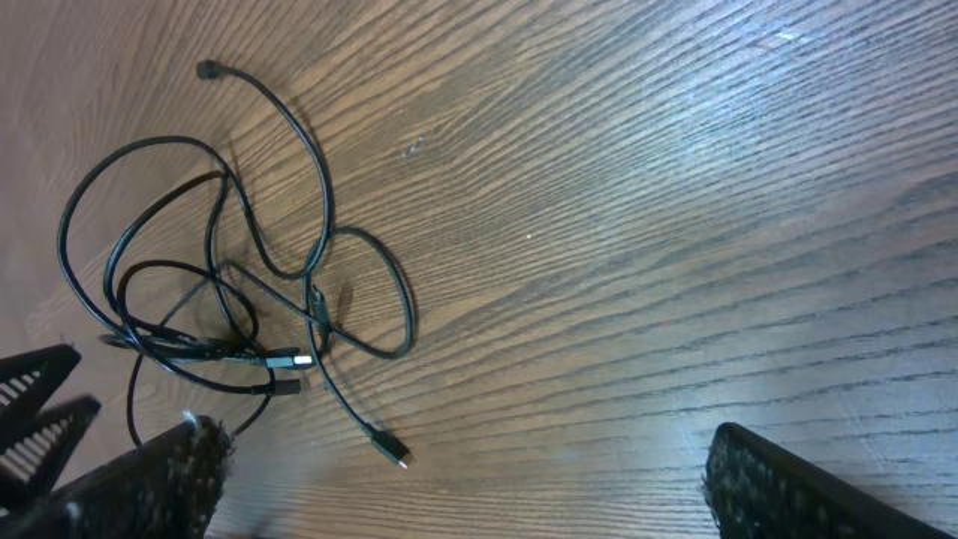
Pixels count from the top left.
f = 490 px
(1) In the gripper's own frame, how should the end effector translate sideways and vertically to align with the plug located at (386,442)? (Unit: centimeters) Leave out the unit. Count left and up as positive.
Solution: (6.2, -17.9)
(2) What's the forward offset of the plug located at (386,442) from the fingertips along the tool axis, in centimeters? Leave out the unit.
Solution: 18.3
